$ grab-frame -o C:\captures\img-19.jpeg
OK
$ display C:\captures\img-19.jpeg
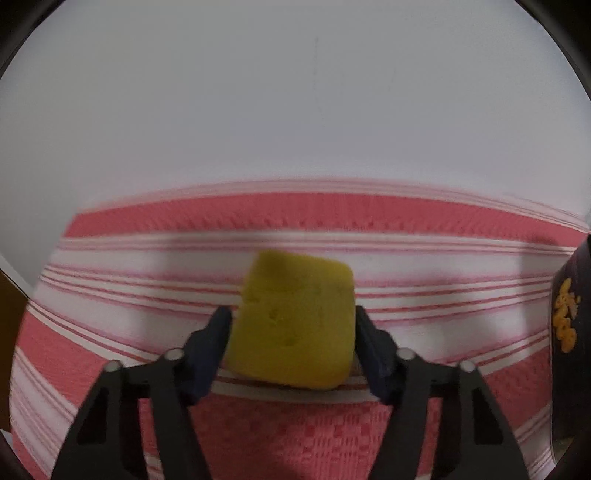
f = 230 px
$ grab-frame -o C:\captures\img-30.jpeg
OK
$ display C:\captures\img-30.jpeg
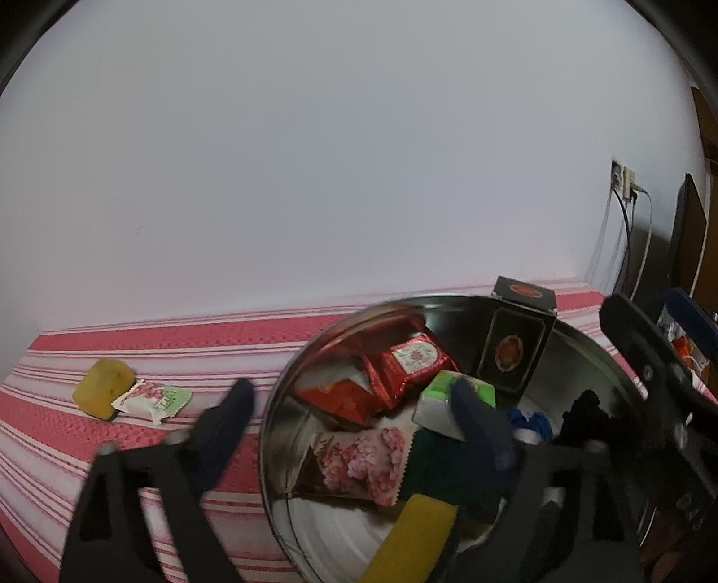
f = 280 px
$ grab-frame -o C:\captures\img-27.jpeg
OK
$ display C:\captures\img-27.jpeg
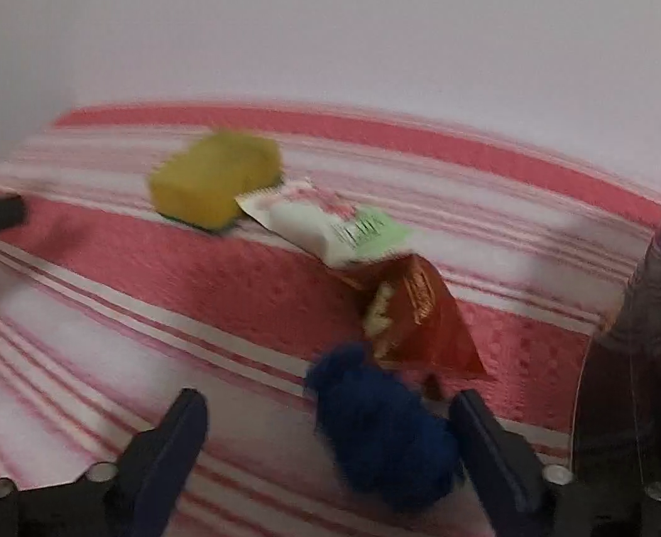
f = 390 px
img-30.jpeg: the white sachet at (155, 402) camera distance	18 centimeters
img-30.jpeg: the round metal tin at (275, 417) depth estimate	14 centimeters
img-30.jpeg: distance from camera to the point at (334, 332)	20 centimeters
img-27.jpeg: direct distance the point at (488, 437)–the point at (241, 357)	10 centimeters
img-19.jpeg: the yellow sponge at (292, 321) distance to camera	9 centimeters
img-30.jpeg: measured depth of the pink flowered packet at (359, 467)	14 centimeters
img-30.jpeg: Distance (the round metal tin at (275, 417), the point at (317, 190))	26 centimeters
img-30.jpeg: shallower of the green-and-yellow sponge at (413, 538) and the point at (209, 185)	the green-and-yellow sponge at (413, 538)
